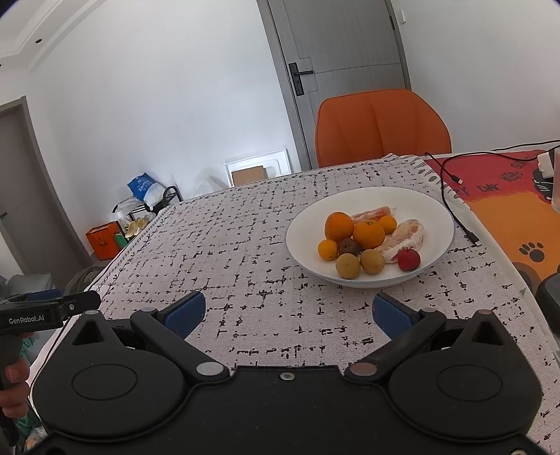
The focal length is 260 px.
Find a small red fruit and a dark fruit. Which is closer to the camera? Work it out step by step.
Small red fruit: at (409, 258), depth ~ 25.3 cm
Dark fruit: at (349, 245), depth ~ 29.4 cm
Depths: 25.3 < 29.4
Closer to the camera: small red fruit
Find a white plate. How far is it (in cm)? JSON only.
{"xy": [306, 231], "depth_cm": 34.4}
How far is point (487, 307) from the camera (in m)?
0.189
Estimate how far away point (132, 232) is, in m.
1.977
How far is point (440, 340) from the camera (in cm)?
7.4
